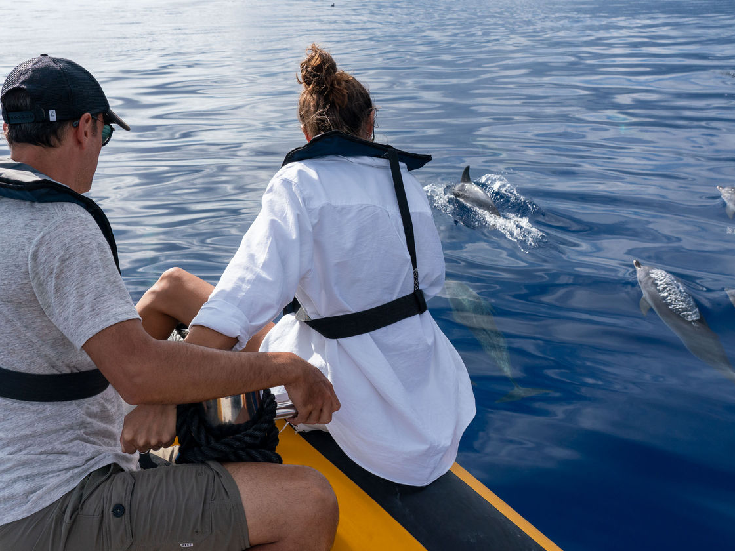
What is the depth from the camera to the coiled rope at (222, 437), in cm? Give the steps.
Opposite edges: (176, 430), (279, 431)
Real span across the view ≈ 32.7 cm
Span in the image = sqrt((279 - 176)^2 + (431 - 430)^2) = 103 px
Focal length ≈ 700 px
Distance = focal length * real span / span in the image = 700 * 32.7 / 103 = 222.2 cm
